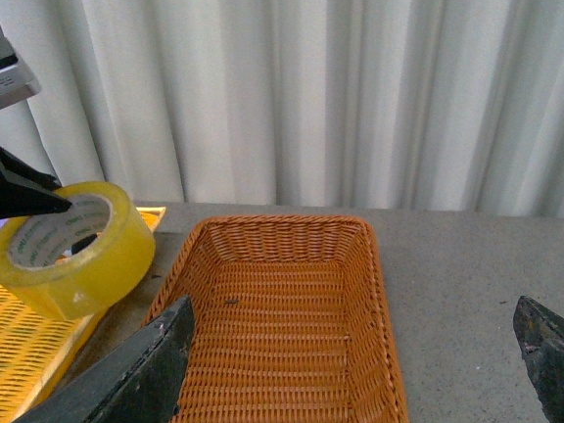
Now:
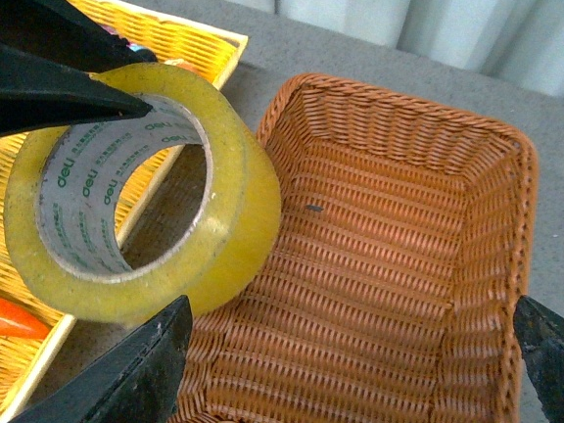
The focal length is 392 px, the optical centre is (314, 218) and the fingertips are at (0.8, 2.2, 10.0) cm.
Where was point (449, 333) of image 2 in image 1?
[351, 353]
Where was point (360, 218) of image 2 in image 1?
[267, 300]
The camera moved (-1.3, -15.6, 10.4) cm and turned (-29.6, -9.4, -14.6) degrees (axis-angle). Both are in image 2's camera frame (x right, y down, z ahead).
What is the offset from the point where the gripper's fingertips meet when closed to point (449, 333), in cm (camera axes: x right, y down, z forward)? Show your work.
Match in image 1: (351, 353)
Lens distortion: small
Without the rotation = (351, 353) rotated by (29.6, 9.4, 14.6) degrees = (406, 160)
Shift in y = 160 - 333 = -173 px
Pixels from centre = 160 - 218 = -58 px
Depth = (focal length · move down - pixels from centre · move ahead) / shift = (392 · (-15.6) - (-58) · 10.4) / (-173) = (-6115.2 - (-603.2)) / (-173) = -5512 / (-173) = 31.9 cm
Right of the camera ≈ 11.2 cm
Down from the camera ≈ 9.5 cm
Offset = (right, down, depth) - fingertips = (11.2, 9.5, 31.9) - (0.8, 2.2, 10.0) = (10.4, 7.3, 21.9) cm
If I closed now, would that point be between the fingertips? no
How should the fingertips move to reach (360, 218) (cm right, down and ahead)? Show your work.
Match in image 1: (267, 300)
Lens distortion: small
Without the rotation = (267, 300) rotated by (29.6, 9.4, 14.6) degrees = (339, 88)
Shift in y = 88 - 218 = -130 px
Pixels from centre = 88 - 218 = -130 px
Depth = (focal length · move down - pixels from centre · move ahead) / shift = (392 · (-15.6) - (-130) · 10.4) / (-130) = (-6115.2 - (-1352)) / (-130) = -4763.2 / (-130) = 36.6 cm
Right of the camera = (x - centre x) · depth / focal length = (360 - 314) · 36.6 / 392 = 4.3 cm
Down from the camera = (y - centre y) · depth / focal length = (218 - 218) · 36.6 / 392 = 0.0 cm
Offset = (right, down, depth) - fingertips = (4.3, 0.0, 36.6) - (0.8, 2.2, 10.0) = (3.5, -2.2, 26.6) cm
If I closed now, would that point be between the fingertips? no
